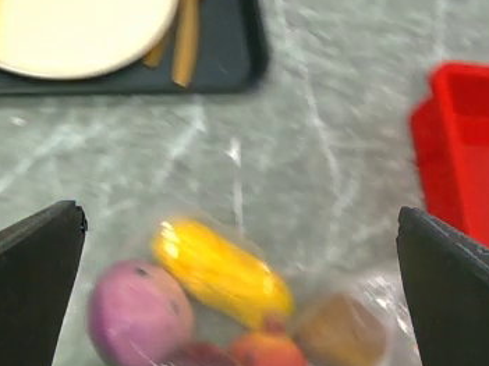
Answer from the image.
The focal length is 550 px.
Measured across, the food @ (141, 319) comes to 7 centimeters.
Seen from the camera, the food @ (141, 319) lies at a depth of 34 centimeters.
